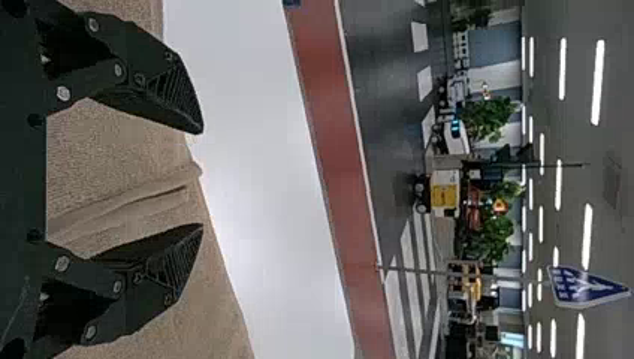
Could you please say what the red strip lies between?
The red strip lies between the white surface and the dark grey road.
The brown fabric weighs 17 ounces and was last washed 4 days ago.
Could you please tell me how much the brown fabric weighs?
The brown fabric weighs 17 ounces.
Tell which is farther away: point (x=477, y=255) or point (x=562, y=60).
Point (x=477, y=255)
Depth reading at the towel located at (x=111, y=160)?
0.8 feet
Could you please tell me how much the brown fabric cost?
I can't tell from the photo how much the brown fabric cost.
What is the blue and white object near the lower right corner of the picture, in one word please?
Sign
